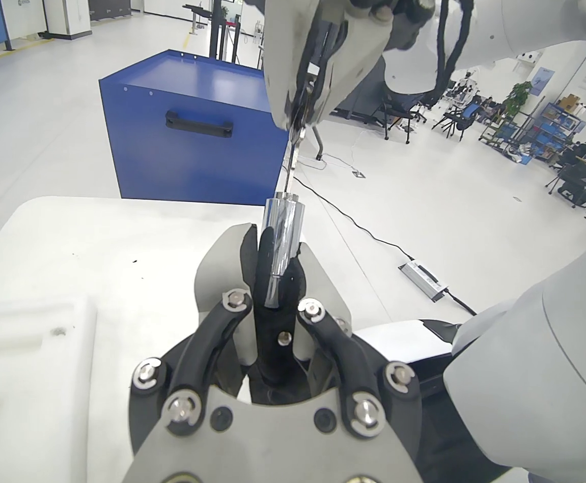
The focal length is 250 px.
Prompt: Tell me how far it is between the surface at x=126, y=254 and the lock at x=284, y=223.
Response: 42.8 centimeters

Prompt: How much farther into the scene does the surface at x=92, y=73 lie than the lock at x=284, y=223?
Response: 268.9 centimeters

Prompt: What's the distance to the surface at x=126, y=254 from the camera position?
Response: 41.7 centimeters

Prompt: depth of the surface at x=537, y=217
Response: 343.1 centimeters

